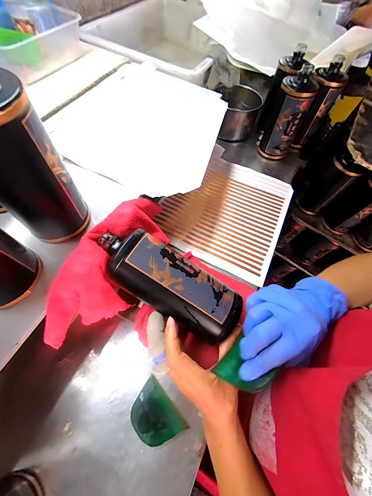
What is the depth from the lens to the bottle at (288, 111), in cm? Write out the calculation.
Edge pixels: (311, 64), (263, 156)
Actual size across the line of sight ≈ 26.3 cm
Apparent size = √((311 − 263)² + (156 − 64)²) = 104 px
Focal length ≈ 210 px
Depth = focal length × actual size / apparent size = 210 × 26.3 / 104 = 53.1 cm
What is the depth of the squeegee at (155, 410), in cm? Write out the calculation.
Edge pixels: (147, 378), (183, 431)
Actual size across the line of sight ≈ 8.9 cm
Apparent size = √((183 − 147)² + (431 − 378)²) = 64 px
Depth = focal length × actual size / apparent size = 210 × 8.9 / 64 = 29.2 cm
